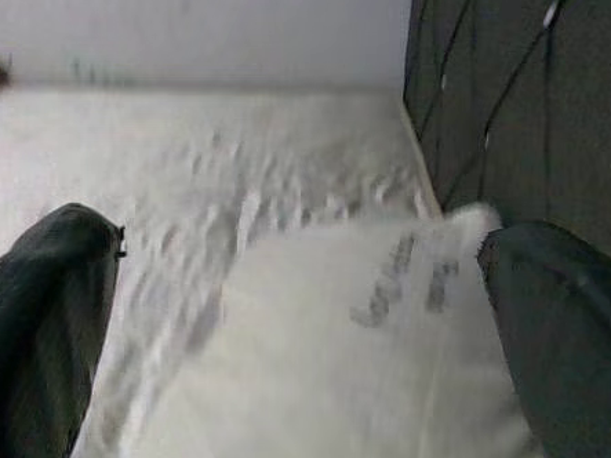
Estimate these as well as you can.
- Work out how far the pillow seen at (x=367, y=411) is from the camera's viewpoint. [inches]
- 15 inches
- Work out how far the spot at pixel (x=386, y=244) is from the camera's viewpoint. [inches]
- 21 inches
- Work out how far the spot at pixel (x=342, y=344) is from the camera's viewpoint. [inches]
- 17 inches
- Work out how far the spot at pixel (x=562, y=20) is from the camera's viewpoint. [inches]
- 19 inches
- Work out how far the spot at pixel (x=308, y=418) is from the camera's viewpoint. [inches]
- 14 inches
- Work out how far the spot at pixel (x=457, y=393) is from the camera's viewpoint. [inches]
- 15 inches
